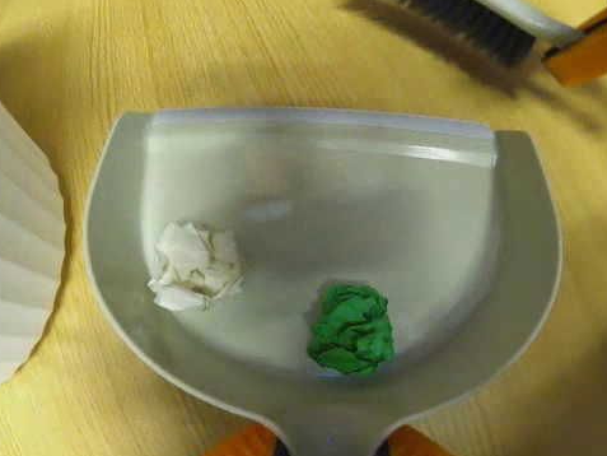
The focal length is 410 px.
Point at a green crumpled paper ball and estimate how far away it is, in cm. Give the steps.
Location: (351, 330)
Opposite edges: (311, 330), (392, 330)
Span in pixels = 392 - 311 = 81 px
True span ≈ 3.1 cm
Depth = focal length * true span / span in pixels = 410 * 3.1 / 81 = 15.7 cm
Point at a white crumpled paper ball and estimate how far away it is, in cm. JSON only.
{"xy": [196, 263], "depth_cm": 15.3}
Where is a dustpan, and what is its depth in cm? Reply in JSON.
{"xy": [327, 173], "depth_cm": 16.8}
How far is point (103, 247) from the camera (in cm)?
13.6
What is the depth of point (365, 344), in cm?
14.8
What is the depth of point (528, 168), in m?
0.158
